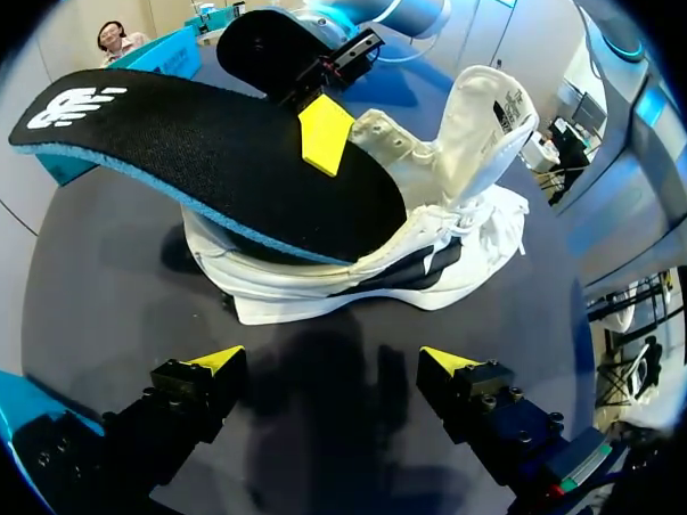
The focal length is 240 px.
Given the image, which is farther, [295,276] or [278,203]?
[295,276]

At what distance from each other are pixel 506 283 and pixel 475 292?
1.92 inches

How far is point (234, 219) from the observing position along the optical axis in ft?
0.235

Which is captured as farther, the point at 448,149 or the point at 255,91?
the point at 255,91

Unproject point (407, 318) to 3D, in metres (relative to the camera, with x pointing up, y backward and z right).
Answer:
(-0.051, -0.194, 0.054)

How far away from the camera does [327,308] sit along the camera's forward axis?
18.0 centimetres

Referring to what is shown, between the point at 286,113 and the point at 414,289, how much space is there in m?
0.140

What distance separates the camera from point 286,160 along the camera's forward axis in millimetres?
95

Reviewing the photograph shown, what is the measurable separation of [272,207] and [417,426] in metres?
0.193

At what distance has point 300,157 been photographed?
101 millimetres

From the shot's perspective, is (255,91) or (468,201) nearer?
(468,201)

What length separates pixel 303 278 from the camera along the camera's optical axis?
0.392 ft

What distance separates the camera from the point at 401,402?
16.4 cm

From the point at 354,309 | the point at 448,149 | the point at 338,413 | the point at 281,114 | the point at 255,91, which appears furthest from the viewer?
the point at 255,91

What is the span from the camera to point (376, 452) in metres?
0.144

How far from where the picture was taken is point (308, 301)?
0.167 m

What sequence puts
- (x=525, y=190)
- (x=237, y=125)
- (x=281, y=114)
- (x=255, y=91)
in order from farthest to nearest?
1. (x=255, y=91)
2. (x=525, y=190)
3. (x=281, y=114)
4. (x=237, y=125)

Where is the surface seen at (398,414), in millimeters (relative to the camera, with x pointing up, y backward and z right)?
(-125, -160, 45)

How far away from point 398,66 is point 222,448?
711mm

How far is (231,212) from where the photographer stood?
0.235ft

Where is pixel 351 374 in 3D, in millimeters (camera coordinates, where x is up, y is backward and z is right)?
(-90, -171, 7)

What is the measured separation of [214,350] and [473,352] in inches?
8.85

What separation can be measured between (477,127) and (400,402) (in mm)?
199
